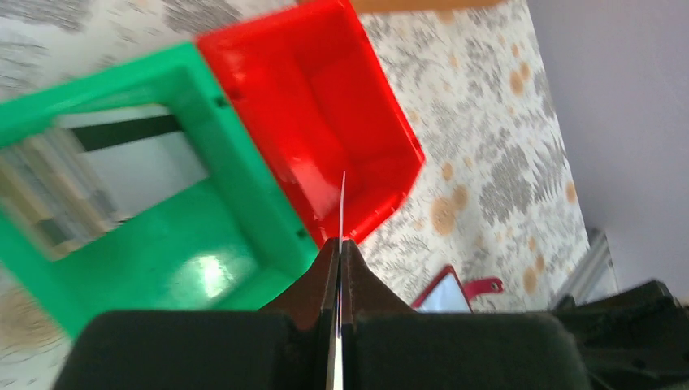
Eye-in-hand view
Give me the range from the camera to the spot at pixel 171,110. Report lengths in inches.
roughly 8.9 in
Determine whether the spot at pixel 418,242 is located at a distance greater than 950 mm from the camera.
no
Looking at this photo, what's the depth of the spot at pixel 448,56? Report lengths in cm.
roughly 44.5 cm
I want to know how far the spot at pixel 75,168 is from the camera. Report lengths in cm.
roughly 16.1 cm
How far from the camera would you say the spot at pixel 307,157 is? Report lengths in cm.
roughly 30.7 cm
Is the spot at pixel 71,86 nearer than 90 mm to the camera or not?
no
